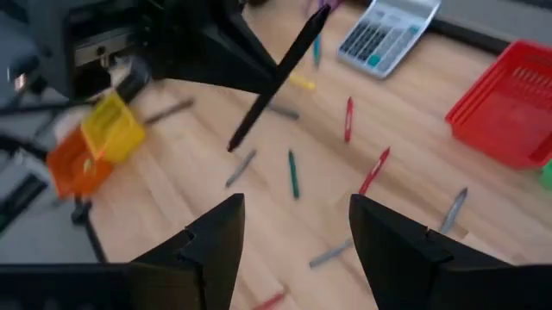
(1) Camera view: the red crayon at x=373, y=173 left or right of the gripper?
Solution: right
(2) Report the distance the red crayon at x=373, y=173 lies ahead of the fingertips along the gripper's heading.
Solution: 293 millimeters
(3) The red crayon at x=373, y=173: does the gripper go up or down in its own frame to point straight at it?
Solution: down
